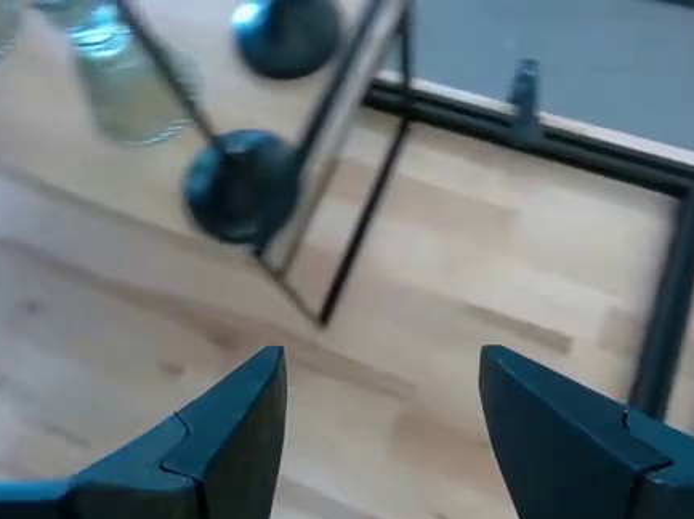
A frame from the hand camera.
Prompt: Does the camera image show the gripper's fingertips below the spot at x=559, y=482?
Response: No.

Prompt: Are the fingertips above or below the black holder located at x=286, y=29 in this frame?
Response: Below.

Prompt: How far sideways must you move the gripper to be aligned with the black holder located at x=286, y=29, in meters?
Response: Left: 0.046m.

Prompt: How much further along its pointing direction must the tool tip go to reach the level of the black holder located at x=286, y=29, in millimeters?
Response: 243mm.

